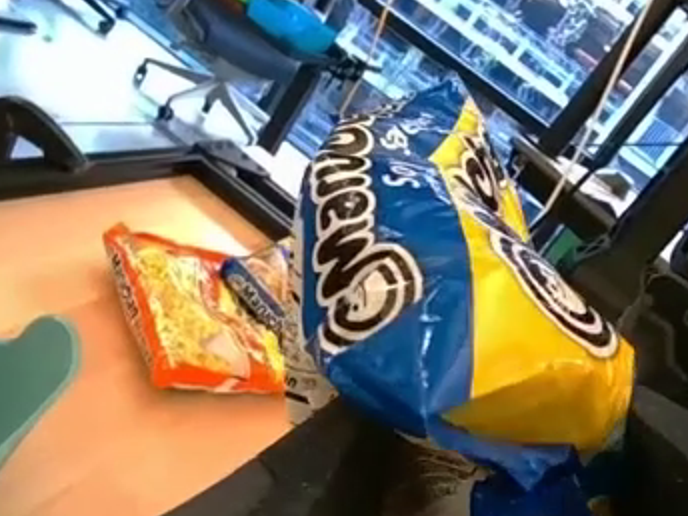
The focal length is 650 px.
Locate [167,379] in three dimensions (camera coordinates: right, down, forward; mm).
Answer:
(-99, 70, 383)

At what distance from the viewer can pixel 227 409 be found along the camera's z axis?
0.414 metres

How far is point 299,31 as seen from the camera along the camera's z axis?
1908mm

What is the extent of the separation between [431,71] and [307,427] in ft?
11.062

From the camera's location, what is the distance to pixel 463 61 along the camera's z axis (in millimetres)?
3207

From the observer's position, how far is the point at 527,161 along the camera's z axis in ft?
3.597

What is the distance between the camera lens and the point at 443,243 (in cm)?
8.2

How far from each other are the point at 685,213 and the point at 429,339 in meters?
0.487

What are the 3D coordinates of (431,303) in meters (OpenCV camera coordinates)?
(0.010, 0.005, 0.076)

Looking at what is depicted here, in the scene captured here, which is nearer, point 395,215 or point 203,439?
point 395,215

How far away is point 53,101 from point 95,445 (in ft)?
8.339

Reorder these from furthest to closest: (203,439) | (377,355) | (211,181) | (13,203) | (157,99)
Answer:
(157,99) > (211,181) > (13,203) > (203,439) > (377,355)

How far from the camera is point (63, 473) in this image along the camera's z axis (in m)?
0.320

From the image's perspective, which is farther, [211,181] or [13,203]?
[211,181]

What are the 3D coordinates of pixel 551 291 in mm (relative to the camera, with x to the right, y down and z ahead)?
(27, 4, 82)

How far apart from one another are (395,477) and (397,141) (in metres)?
0.052

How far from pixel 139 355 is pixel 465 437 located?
0.368 metres

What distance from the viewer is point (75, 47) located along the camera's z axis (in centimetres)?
314.0

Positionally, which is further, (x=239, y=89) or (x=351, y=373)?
(x=239, y=89)

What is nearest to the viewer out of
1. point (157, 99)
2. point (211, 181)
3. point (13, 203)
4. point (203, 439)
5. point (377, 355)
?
point (377, 355)

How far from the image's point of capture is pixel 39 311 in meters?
0.400

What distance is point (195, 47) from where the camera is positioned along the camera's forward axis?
3.086 metres
